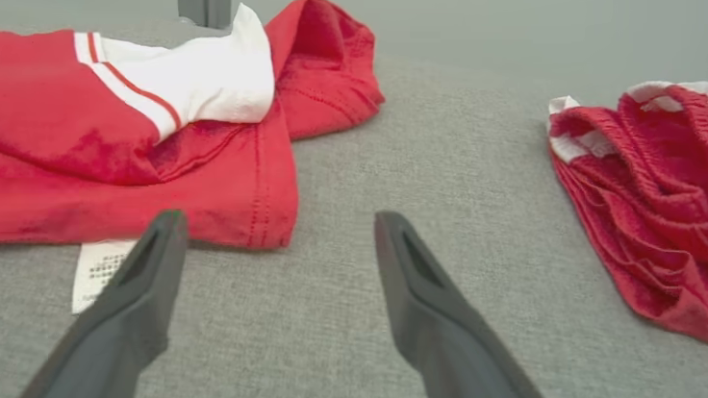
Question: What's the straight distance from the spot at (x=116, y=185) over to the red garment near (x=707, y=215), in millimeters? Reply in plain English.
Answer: The Euclidean distance from the spot at (x=116, y=185) to the red garment near (x=707, y=215) measures 258 millimeters.

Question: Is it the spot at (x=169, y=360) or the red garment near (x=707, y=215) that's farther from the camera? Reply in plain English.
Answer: For the spot at (x=169, y=360) versus the red garment near (x=707, y=215), the deeper object is the red garment near (x=707, y=215).

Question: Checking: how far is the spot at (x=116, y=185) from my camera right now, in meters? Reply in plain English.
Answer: The distance from the camera to the spot at (x=116, y=185) is 0.195 meters.

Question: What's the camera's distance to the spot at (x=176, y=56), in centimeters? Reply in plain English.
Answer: The spot at (x=176, y=56) lies at roughly 24.6 centimeters from the camera.

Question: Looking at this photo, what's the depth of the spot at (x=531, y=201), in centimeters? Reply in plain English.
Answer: In camera coordinates, the spot at (x=531, y=201) has a depth of 26.5 centimeters.

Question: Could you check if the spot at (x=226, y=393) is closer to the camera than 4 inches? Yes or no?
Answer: no

